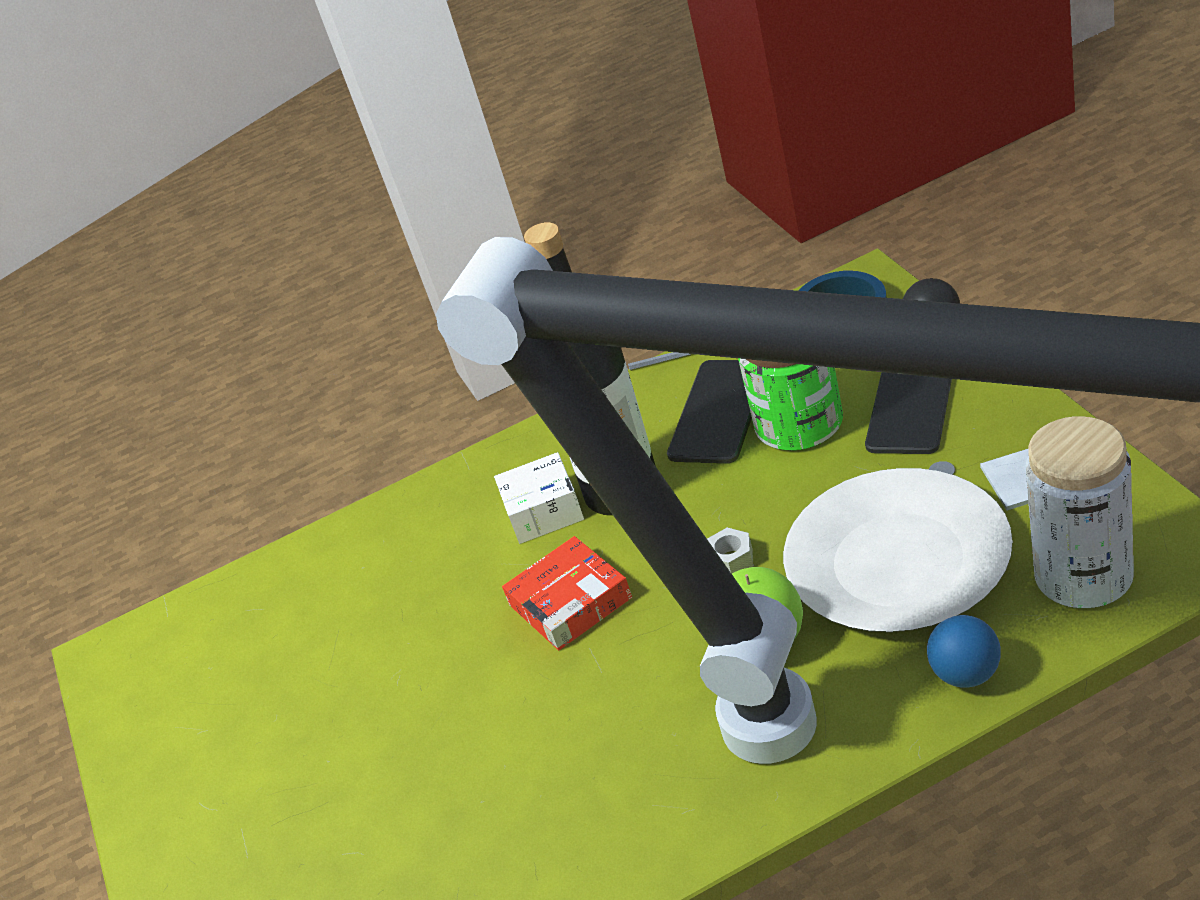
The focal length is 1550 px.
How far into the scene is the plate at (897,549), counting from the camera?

Approximately 1.35 m

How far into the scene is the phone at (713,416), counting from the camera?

Approximately 1.54 m

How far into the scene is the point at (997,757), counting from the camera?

Approximately 2.00 m

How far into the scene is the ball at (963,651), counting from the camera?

Approximately 1.20 m

